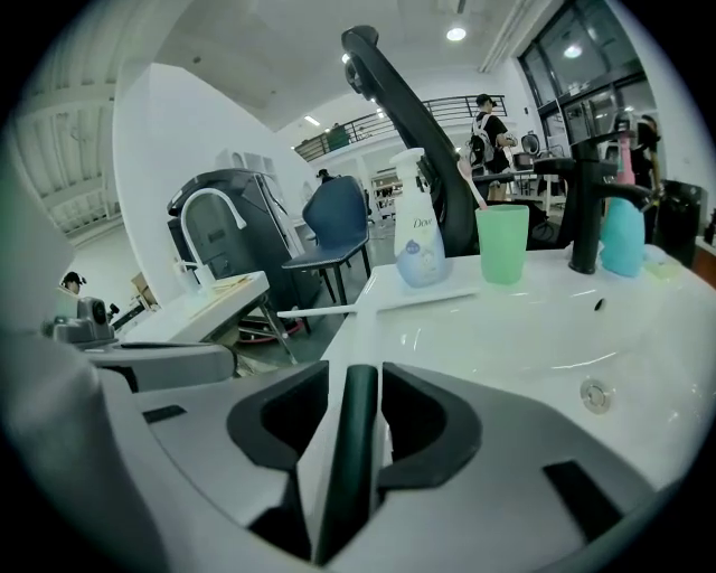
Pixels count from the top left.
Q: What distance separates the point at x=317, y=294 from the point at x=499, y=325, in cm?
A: 127.4 cm
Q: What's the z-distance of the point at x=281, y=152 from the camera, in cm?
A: 253.9 cm
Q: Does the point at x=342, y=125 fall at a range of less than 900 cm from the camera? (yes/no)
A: yes
